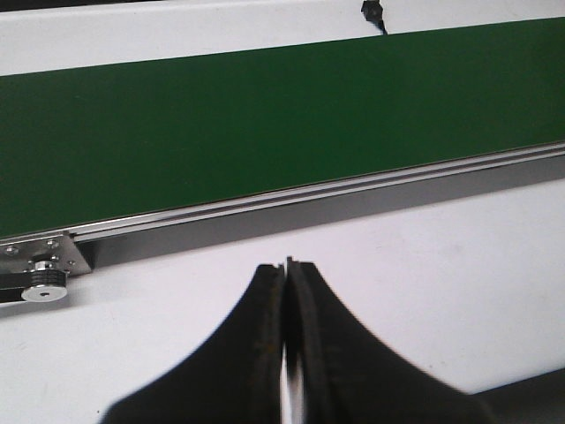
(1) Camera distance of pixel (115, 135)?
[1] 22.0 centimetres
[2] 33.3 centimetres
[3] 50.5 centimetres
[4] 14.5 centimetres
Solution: 2
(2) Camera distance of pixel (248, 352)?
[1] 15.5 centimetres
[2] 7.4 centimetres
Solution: 2
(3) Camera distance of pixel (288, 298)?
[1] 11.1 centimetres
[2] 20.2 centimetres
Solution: 1
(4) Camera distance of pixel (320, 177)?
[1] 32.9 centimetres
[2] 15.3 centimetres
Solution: 1
